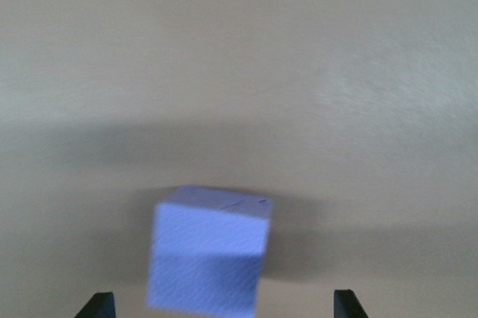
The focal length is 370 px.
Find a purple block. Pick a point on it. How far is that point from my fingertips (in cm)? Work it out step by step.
Where the fingertips would meet: at (225, 295), depth ≈ 16.4 cm
Purple block: at (210, 254), depth ≈ 19.7 cm
Forward = object depth - fingertip depth = 19.7 - 16.4 = 3.3 cm
Right of the fingertips ≈ -1.0 cm
Down from the fingertips ≈ -1.0 cm
Distance = √(forward² + right² + down²) = √(3.3² + (-1.0)² + (-1.0)²) = 3.6 cm
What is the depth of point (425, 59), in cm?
23.3
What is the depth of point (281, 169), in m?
0.25
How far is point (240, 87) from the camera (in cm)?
24.2
